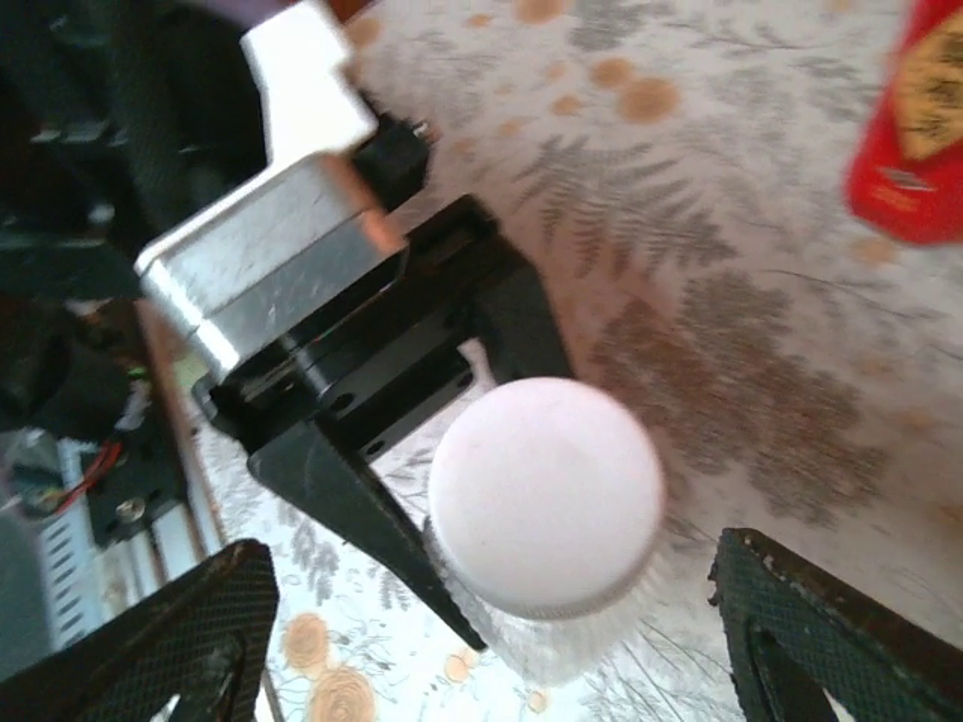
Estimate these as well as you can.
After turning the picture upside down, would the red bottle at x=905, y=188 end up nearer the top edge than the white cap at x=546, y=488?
no
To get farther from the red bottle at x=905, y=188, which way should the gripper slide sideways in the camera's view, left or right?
left
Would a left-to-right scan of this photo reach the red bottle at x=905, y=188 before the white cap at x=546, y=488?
no
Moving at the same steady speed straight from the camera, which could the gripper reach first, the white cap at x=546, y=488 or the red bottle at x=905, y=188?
the white cap
